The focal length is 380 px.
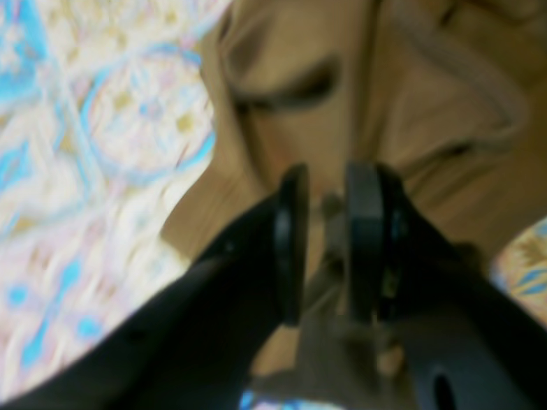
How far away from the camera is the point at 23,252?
0.807ft

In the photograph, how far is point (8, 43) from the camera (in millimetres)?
282

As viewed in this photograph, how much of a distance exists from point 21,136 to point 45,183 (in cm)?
3.6

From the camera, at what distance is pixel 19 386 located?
226 mm

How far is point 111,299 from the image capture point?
22.9 cm

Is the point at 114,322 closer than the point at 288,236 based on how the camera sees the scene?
No

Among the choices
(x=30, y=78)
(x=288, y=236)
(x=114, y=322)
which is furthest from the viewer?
(x=30, y=78)

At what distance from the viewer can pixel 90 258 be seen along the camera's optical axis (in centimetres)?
23.7

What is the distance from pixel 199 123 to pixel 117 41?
0.081 meters

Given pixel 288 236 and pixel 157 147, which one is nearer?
pixel 288 236

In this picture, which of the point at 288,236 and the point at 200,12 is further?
the point at 200,12

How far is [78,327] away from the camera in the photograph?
228mm

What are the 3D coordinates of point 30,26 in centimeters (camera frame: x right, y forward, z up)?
(-15.7, 28.2, 11.7)

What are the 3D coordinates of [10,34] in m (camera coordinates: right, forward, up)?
(-0.170, 0.283, 0.112)

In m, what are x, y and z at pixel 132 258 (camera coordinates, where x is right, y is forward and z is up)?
(-0.078, 0.233, -0.031)

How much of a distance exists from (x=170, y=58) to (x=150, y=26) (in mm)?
28

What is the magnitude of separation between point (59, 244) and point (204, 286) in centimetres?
20.0

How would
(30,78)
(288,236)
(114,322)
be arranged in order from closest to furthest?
(288,236) < (114,322) < (30,78)

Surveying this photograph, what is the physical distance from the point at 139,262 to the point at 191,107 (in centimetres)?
9.8

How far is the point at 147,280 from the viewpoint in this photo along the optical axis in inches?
8.97

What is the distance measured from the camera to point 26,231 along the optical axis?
0.249 m

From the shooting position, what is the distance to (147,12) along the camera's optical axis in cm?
26.9

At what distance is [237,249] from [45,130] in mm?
227
